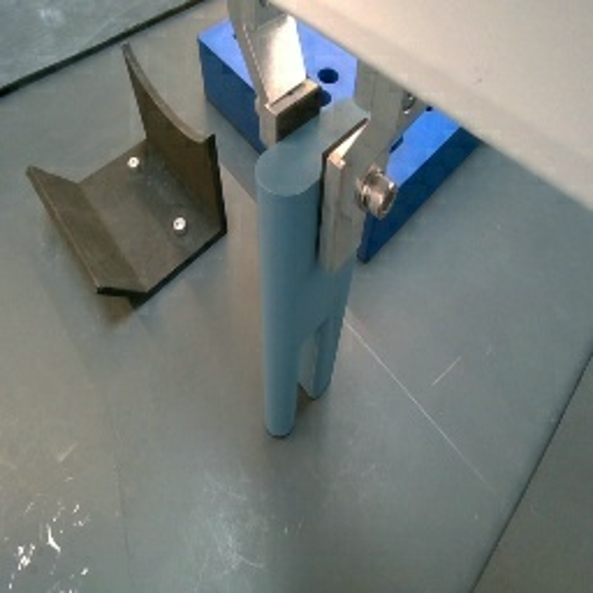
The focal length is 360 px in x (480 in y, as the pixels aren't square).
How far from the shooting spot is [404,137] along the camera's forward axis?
11.31 inches

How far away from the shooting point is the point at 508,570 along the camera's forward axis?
7.56 inches

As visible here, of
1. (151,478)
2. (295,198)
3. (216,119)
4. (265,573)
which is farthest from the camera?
(216,119)

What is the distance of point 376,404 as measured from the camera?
24.6cm

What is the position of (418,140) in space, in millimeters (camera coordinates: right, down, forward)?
(102, -95, 286)

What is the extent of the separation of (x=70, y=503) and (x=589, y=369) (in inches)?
13.62

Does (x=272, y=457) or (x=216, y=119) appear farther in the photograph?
(x=216, y=119)

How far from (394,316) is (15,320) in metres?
0.285

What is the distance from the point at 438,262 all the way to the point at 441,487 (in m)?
0.136

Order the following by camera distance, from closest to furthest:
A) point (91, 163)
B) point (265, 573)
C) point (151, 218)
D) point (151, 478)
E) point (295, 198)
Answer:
1. point (295, 198)
2. point (265, 573)
3. point (151, 478)
4. point (151, 218)
5. point (91, 163)

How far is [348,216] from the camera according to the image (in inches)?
5.05

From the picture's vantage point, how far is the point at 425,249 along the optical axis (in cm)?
30.5

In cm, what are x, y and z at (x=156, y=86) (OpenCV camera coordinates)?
(-14.6, -17.4, 39.4)

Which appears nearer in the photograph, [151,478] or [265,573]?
[265,573]

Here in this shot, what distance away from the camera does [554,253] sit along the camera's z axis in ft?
1.002

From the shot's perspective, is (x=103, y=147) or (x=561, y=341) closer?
(x=561, y=341)

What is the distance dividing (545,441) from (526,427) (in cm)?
1.2

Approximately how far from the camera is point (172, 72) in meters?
0.405

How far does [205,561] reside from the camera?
0.205m

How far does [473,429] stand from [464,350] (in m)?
0.045

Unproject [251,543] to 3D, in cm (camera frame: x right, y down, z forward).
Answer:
(-2.2, 10.6, 20.9)

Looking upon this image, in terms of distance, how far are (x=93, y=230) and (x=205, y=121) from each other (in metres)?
0.145

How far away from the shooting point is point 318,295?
16.9 centimetres
